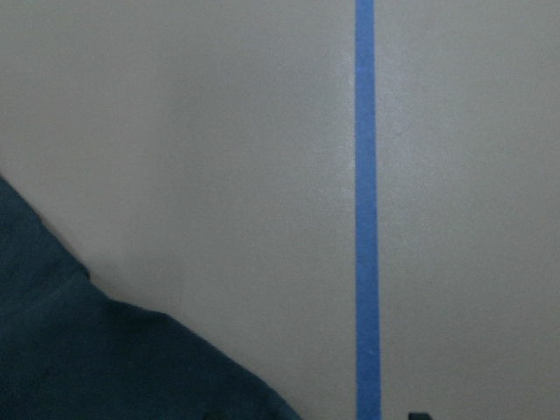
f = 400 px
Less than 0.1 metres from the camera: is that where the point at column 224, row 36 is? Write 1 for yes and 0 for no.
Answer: 0
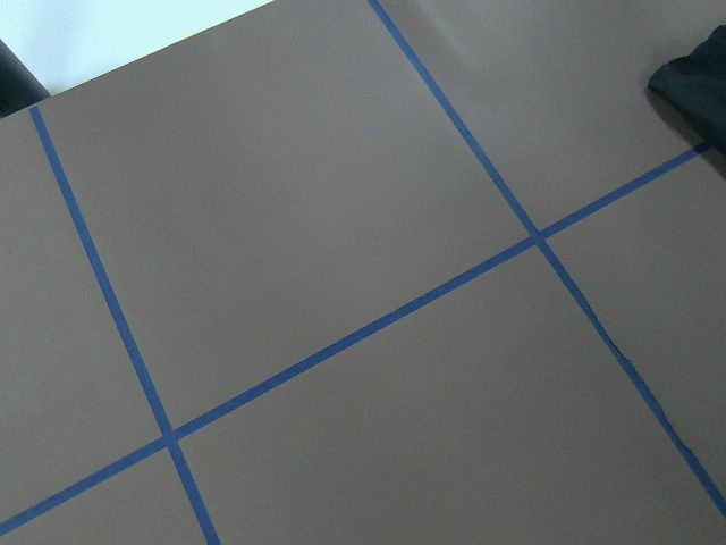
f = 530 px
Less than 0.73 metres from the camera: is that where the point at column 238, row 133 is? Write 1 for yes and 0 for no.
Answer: 1
